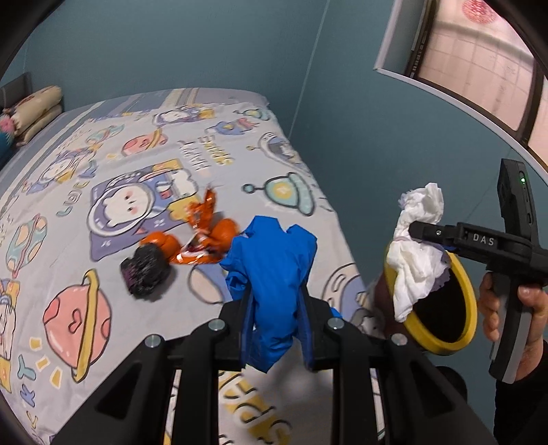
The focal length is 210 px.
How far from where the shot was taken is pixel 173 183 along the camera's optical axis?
16.99 inches

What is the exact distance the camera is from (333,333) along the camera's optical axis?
0.071 meters

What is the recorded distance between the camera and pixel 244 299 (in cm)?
9.5

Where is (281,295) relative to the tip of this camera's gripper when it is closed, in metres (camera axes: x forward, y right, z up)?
(-0.030, 0.004, 0.004)

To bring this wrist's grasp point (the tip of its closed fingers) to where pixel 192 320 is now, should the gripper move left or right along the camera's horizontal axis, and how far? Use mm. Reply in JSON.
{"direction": "left", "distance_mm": 110}

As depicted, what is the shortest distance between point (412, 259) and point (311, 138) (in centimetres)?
133.9

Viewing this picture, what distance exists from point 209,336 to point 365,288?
346mm

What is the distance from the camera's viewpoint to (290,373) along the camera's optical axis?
0.744 feet

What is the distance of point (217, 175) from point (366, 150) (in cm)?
67.1

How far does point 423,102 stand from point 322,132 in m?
0.736

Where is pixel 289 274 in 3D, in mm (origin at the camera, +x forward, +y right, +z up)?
(106, 8, -21)

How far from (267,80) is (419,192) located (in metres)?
1.561

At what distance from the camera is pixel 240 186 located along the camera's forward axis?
46.4 cm

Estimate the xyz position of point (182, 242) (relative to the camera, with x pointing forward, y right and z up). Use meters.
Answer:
(0.337, -0.157, -0.016)

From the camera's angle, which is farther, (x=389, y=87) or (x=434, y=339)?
(x=389, y=87)

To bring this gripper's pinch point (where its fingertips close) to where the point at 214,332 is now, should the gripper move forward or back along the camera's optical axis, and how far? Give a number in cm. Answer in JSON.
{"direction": "back", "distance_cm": 6.0}

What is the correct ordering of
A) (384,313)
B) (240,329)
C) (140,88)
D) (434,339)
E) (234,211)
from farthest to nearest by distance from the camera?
(140,88)
(234,211)
(384,313)
(434,339)
(240,329)

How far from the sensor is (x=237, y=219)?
39.7 centimetres

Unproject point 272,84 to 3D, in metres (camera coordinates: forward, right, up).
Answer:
(1.312, -0.011, 1.123)

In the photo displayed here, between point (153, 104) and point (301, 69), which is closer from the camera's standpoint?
point (153, 104)

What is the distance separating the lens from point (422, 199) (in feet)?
0.605

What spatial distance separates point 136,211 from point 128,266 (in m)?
0.168

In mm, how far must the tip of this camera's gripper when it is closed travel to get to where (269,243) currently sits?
31

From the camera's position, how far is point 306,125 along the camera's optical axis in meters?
1.377

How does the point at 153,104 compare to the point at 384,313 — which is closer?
the point at 384,313

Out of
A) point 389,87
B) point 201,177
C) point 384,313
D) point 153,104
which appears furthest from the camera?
point 153,104

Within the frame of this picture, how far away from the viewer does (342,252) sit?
397 mm
